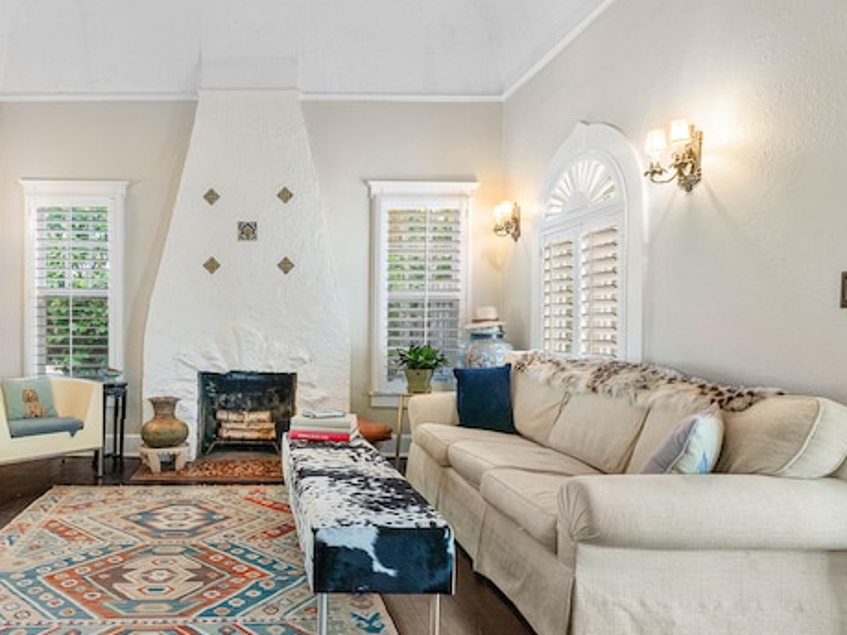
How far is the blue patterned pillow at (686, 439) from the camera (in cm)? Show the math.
Edges: (641, 472), (719, 410)
Actual size ≈ 37.4 cm
Apparent size = √((719 − 641)² + (472 − 410)²) = 100 px
Focal length ≈ 660 px
Distance from the camera = focal length × actual size / apparent size = 660 × 37.4 / 100 = 246.8 cm
